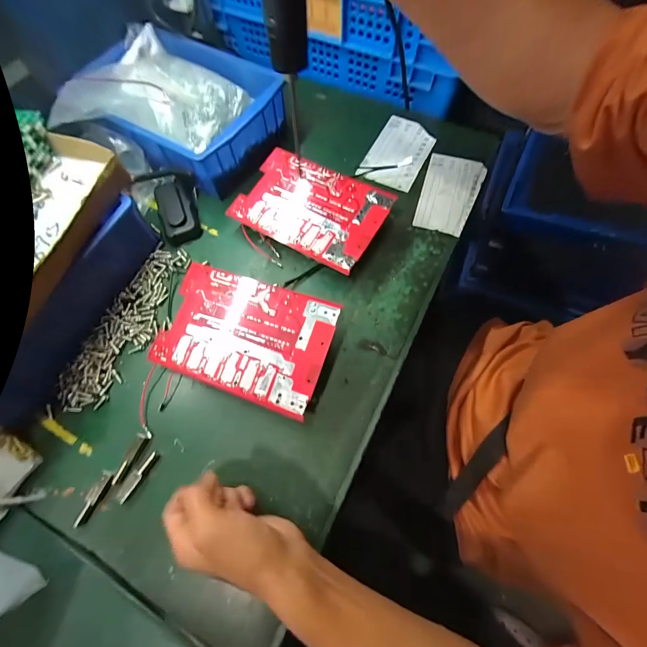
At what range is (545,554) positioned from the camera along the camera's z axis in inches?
10.24

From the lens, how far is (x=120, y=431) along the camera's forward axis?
13.61 inches

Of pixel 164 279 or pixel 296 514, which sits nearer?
pixel 296 514

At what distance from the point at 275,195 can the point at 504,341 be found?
39.6 cm

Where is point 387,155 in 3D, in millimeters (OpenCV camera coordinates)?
(104, -276, 508)

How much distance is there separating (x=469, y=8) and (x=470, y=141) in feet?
1.197

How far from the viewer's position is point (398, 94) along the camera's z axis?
0.546 metres

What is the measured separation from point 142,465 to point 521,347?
19.63 inches

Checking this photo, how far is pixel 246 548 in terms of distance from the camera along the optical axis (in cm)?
21.2

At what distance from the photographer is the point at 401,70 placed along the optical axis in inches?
19.82

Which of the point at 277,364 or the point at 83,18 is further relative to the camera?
the point at 83,18

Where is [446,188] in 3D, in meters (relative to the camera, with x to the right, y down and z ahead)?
(0.189, -0.207, 0.476)

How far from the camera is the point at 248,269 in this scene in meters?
0.439

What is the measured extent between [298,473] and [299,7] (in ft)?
1.340

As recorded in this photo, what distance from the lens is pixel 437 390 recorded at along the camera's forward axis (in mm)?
625

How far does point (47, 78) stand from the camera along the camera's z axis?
0.517 m

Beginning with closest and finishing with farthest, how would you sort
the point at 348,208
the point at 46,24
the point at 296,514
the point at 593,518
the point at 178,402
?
the point at 593,518 → the point at 296,514 → the point at 178,402 → the point at 348,208 → the point at 46,24

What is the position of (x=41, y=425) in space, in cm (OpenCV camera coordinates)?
(-32.2, 11.7, 35.3)

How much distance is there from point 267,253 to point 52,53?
0.490 meters

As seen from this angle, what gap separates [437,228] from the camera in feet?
1.467

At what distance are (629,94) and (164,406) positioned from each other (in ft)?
1.617

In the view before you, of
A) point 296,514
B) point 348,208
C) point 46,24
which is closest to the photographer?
point 296,514
